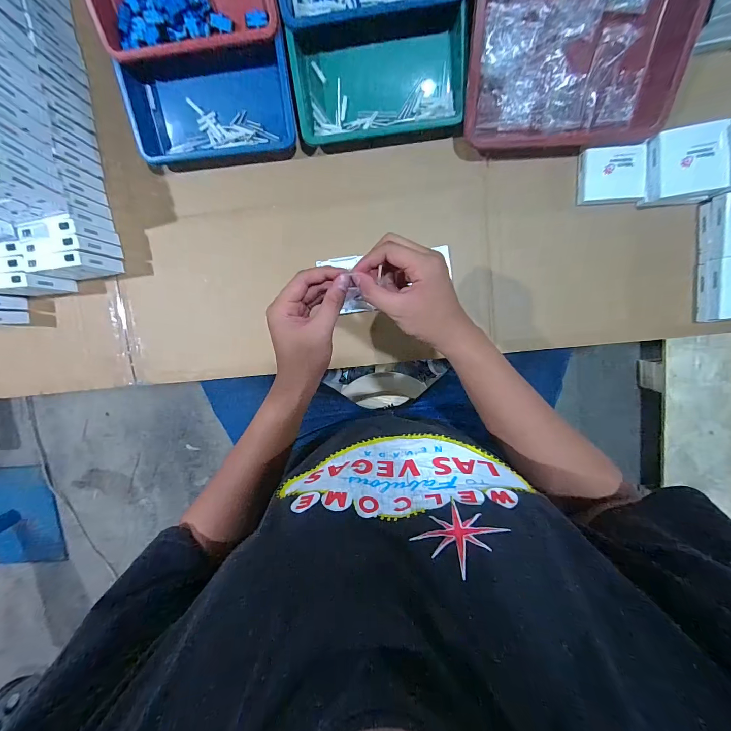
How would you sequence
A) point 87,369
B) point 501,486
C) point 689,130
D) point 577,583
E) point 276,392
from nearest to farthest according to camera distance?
point 577,583
point 501,486
point 276,392
point 689,130
point 87,369

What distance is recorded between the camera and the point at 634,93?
451 millimetres

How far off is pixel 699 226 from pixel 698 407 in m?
0.969

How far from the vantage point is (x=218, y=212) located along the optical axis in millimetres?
543

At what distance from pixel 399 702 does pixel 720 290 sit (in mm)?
630

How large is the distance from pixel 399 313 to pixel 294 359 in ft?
0.406

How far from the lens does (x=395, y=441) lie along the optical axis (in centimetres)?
36.1

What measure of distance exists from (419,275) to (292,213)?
14.43 inches

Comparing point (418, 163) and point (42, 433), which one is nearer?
point (418, 163)

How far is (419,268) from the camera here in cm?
32.6

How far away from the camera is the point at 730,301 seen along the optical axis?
1.521 ft

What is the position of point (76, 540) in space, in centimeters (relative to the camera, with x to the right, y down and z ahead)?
(-128.0, 77.8, 149.1)

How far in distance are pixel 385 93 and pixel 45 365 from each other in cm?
72.5

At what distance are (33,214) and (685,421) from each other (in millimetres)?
1742

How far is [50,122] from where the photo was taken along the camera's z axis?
1.510 feet

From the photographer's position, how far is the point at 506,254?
0.523 metres

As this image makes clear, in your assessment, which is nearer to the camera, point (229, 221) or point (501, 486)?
point (501, 486)

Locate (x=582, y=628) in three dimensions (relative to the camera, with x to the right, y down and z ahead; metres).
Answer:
(0.111, 0.135, 0.173)

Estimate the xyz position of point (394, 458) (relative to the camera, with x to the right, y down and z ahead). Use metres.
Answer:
(0.029, 0.094, 0.339)

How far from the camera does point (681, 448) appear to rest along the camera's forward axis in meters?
1.181

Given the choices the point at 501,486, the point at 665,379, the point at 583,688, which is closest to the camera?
the point at 583,688

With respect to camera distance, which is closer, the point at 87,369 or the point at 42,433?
the point at 87,369

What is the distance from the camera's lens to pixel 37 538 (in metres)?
1.487
